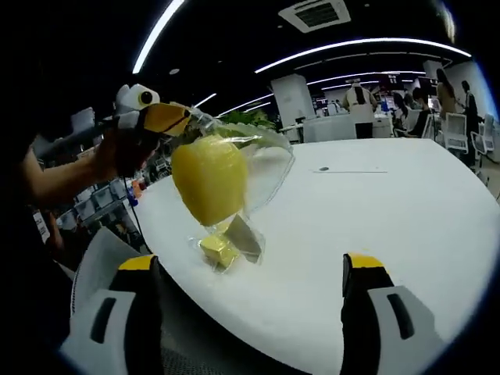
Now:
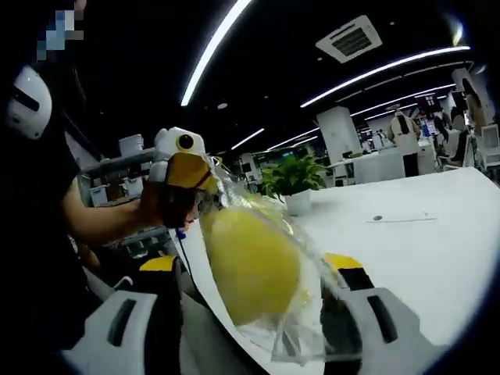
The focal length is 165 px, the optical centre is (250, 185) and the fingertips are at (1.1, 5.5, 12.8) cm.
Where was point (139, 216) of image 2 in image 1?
[94, 168]
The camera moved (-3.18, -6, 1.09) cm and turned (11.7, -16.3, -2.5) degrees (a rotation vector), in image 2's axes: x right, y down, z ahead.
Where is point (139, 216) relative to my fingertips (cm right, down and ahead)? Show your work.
Same point in image 1: (94, 168)
Lens distortion: too large to triangulate
Depth by eye ≈ 22.5 cm
Right of the camera ≈ -18.5 cm
Down from the camera ≈ 5.1 cm
From the fingertips = (right, down, depth) − fingertips = (-18.5, 5.1, 22.5) − (1.1, 5.5, 12.8) = (-19.6, -0.4, 9.7) cm
Between the fingers? no
